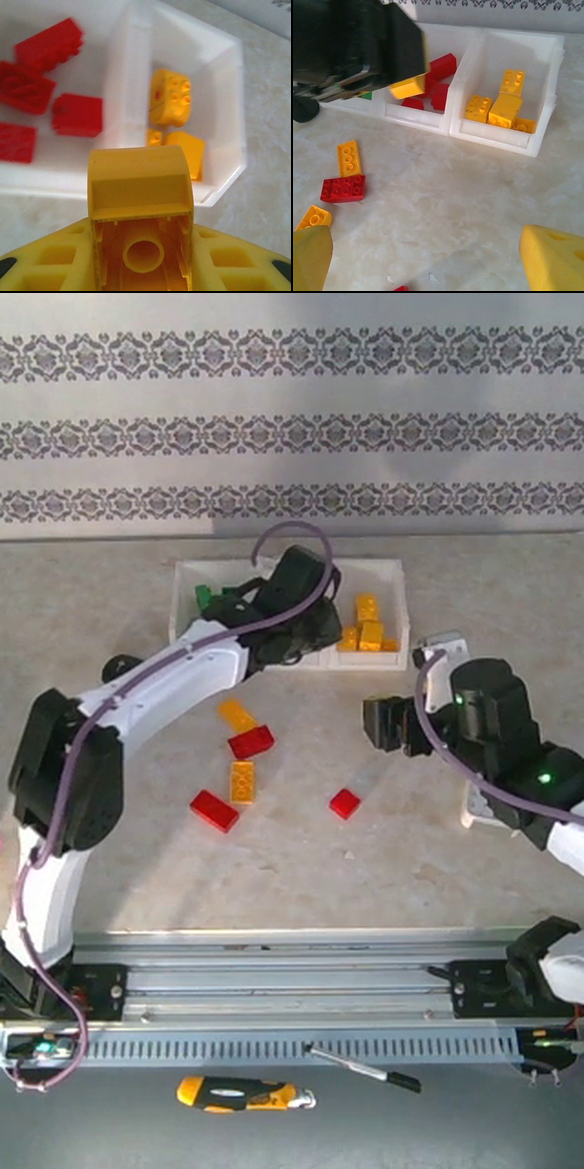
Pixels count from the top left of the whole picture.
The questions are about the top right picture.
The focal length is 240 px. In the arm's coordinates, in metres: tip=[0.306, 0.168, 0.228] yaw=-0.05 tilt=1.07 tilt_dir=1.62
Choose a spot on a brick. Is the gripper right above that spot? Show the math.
Brick: pixel (408, 89)
Going straight down, the gripper lands at: (460, 286)
Offset right in the image ≈ -0.025 m
Offset up in the image ≈ 0.147 m
Image right, in the arm's axes = (cos(yaw), sin(yaw)) = (cos(-0.05), sin(-0.05)) = (0.999, -0.050)
Image up, in the arm's axes = (-sin(yaw), cos(yaw)) = (0.050, 0.999)
Move = offset right × image right + offset up × image up = -0.025 × (0.999, -0.050) + 0.147 × (0.050, 0.999) = (-0.018, 0.148) m
New position = tip + move = (0.306, 0.168) + (-0.018, 0.148) = (0.288, 0.316) m
Distance to move = √((-0.018)² + 0.148²) = 0.149 m
Lined up (within 0.02 m)? 0.149 ≥ 0.02, so no
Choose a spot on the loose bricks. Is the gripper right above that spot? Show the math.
Loose bricks: pixel (343, 187)
Going straight down, the gripper lands at: (460, 286)
Offset right in the image ≈ -0.152 m
Offset up in the image ≈ 0.123 m
Image right, in the arm's axes = (cos(yaw), sin(yaw)) = (cos(-0.05), sin(-0.05)) = (0.999, -0.050)
Image up, in the arm's axes = (-sin(yaw), cos(yaw)) = (0.050, 0.999)
Move = offset right × image right + offset up × image up = -0.152 × (0.999, -0.050) + 0.123 × (0.050, 0.999) = (-0.146, 0.130) m
New position = tip + move = (0.306, 0.168) + (-0.146, 0.130) = (0.160, 0.298) m
Distance to move = √((-0.146)² + 0.130²) = 0.195 m
Lined up (within 0.02 m)? 0.195 ≥ 0.02, so no
